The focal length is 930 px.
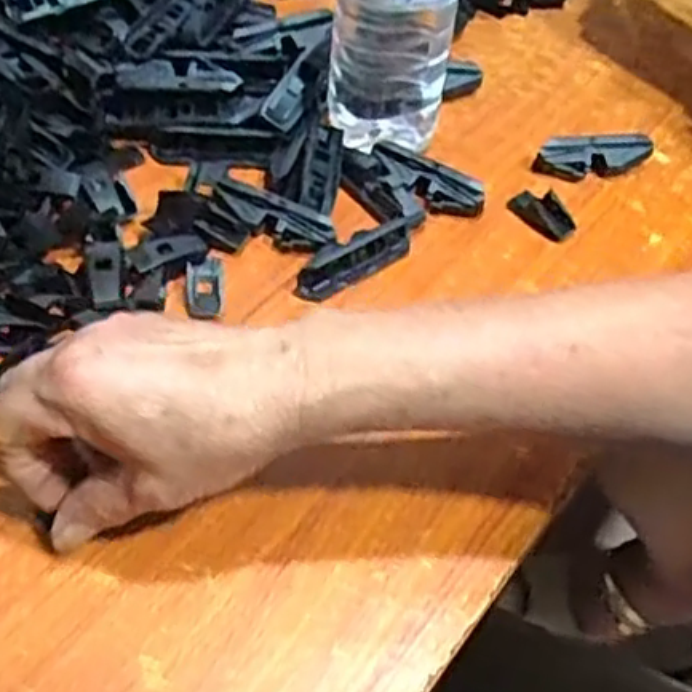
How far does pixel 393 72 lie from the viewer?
54.4cm

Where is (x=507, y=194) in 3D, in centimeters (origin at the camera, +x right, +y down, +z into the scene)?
(9.6, -9.0, 55.5)

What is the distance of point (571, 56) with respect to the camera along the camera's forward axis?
66.1cm

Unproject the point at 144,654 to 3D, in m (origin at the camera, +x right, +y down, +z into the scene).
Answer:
(-0.079, 0.121, 0.368)

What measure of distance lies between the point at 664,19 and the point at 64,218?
48.5 cm

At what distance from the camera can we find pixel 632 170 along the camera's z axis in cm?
58.1

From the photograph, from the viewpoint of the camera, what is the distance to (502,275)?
0.517 m

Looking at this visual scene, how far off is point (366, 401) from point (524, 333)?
6.7 centimetres

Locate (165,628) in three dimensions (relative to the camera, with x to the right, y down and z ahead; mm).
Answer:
(-72, 113, 375)

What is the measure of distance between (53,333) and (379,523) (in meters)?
0.182

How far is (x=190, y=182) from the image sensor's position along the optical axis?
21.29 inches

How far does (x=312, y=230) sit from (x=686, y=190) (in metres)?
0.245

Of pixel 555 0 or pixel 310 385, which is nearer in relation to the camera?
pixel 310 385

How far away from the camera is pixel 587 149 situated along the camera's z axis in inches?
22.27

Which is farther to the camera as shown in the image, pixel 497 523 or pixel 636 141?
pixel 636 141

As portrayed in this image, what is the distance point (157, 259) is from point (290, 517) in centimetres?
15.9

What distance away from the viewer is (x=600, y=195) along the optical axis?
1.867 ft

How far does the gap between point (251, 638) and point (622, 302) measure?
0.197 m

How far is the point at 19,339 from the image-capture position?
0.451 meters

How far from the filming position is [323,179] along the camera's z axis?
20.79 inches

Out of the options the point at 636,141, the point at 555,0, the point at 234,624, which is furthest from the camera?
the point at 555,0

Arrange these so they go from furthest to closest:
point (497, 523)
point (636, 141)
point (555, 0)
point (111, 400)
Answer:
point (555, 0)
point (636, 141)
point (497, 523)
point (111, 400)
